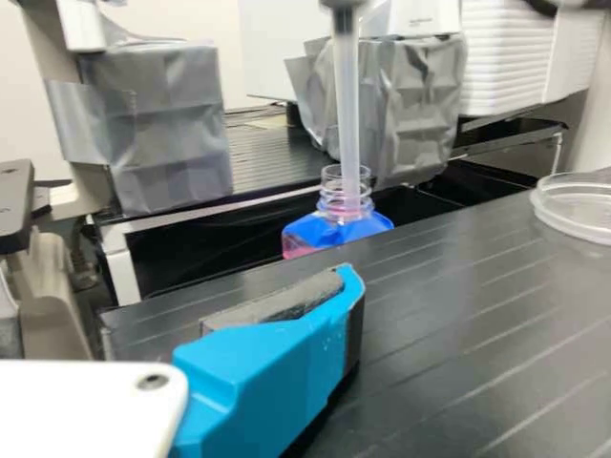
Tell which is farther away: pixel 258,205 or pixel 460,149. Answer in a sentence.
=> It's pixel 460,149.
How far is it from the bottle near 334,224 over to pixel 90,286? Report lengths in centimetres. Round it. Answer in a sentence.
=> It comes to 20 centimetres.
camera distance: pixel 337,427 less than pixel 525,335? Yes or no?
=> Yes.
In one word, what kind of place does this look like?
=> Laboratory
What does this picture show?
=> A clear tube reaches down into an open bottle of pink liquid beside a dark work surface, with a blue and black gripper finger in front and a clear round dish to the right.
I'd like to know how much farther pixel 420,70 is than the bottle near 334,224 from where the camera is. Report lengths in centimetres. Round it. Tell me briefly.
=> Roughly 7 centimetres farther from the camera.
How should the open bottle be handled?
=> Keep it upright and grip it gently by its sides so the liquid doesn't spill.
